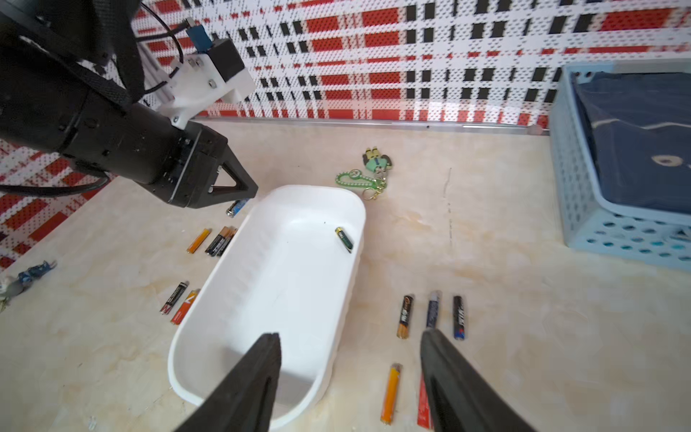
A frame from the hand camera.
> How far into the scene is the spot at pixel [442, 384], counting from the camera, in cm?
7.9 cm
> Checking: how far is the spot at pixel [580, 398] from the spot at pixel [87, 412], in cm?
51.3 cm
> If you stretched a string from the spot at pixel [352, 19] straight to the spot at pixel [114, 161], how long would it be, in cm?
44.8 cm
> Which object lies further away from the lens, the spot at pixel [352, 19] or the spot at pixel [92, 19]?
The spot at pixel [352, 19]
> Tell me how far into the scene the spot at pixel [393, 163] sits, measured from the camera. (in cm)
44.5 cm
